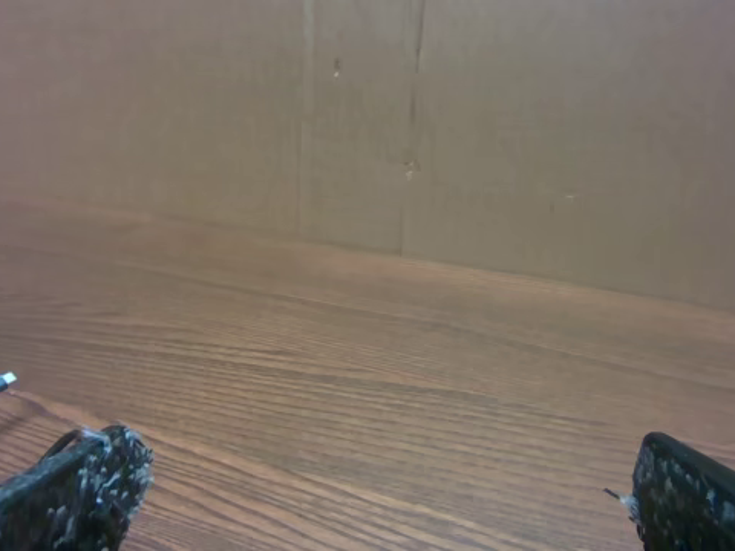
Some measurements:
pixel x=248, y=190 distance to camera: 696 millimetres
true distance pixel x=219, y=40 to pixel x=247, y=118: 98 millimetres
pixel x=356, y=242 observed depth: 672 millimetres
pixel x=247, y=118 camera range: 657 millimetres
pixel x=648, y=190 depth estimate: 531 millimetres
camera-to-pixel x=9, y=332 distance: 461 millimetres
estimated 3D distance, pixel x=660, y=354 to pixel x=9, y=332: 604 millimetres
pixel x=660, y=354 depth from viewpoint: 462 millimetres
